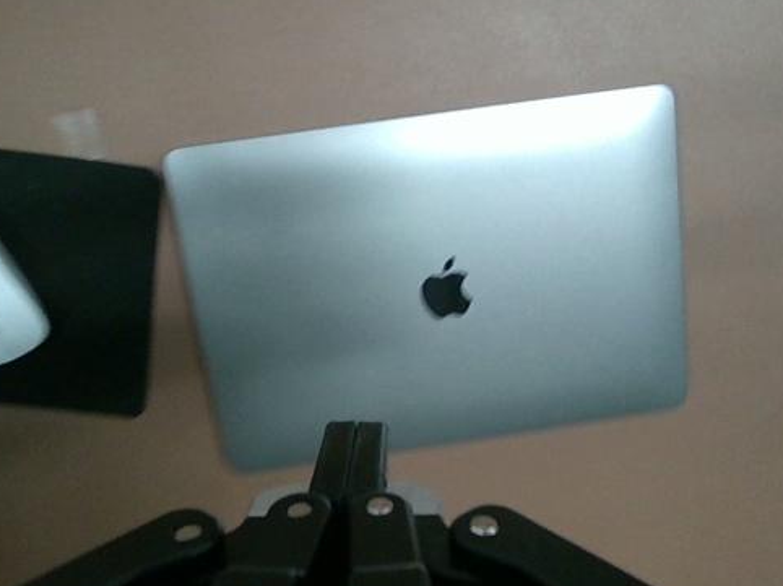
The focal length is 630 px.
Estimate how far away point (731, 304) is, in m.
0.408
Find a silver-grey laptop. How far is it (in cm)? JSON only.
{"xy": [458, 275], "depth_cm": 38.8}
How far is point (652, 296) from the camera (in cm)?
39.9
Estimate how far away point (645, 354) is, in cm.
40.6
